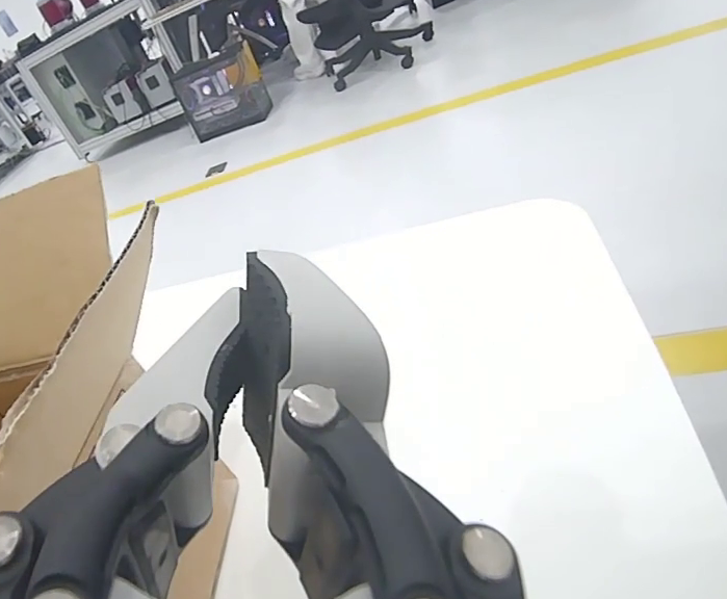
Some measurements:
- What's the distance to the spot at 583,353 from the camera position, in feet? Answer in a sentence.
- It's 1.3 feet away.
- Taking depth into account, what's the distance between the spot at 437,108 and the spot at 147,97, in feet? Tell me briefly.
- Around 6.7 feet, point to point.
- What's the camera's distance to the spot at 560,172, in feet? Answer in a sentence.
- Its depth is about 5.5 feet.
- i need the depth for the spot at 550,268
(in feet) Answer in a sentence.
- The depth is 1.5 feet.
